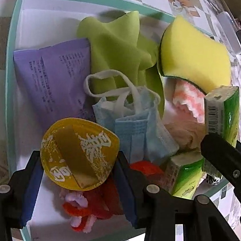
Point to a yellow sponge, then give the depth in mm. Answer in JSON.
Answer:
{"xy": [195, 56], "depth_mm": 174}

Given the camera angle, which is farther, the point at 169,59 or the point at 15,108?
the point at 169,59

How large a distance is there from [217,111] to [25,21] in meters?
0.183

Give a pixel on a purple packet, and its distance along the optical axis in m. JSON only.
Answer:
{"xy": [54, 76], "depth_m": 0.115}

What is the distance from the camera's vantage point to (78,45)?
128 mm

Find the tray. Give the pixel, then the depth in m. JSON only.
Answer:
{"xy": [12, 73], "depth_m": 0.107}

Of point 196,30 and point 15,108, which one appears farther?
point 196,30

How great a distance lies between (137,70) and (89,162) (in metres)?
0.086

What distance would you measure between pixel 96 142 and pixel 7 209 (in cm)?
6.5

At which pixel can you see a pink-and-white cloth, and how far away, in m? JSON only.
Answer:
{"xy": [187, 100], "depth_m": 0.192}

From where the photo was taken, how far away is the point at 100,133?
109 mm

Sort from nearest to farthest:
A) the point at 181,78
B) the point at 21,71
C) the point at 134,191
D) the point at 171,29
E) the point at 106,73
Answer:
the point at 134,191 → the point at 21,71 → the point at 106,73 → the point at 171,29 → the point at 181,78

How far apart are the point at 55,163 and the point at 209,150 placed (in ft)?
0.353

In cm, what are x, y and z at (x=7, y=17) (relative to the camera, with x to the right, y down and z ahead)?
(-10.7, -10.6, 12.8)

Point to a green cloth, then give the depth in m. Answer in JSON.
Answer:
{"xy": [120, 50], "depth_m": 0.140}

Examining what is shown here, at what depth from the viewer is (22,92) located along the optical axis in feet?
0.411

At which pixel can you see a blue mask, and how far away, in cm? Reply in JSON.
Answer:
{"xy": [134, 129], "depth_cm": 12.7}

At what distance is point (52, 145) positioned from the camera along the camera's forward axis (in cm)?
10.2

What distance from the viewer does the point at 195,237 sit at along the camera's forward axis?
5.9 cm

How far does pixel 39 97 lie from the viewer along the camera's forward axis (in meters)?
0.112

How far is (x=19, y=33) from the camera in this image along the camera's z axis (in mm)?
130

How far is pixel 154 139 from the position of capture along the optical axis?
14.2 centimetres

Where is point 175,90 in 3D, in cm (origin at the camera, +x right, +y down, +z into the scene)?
(6.7, -3.5, 20.4)
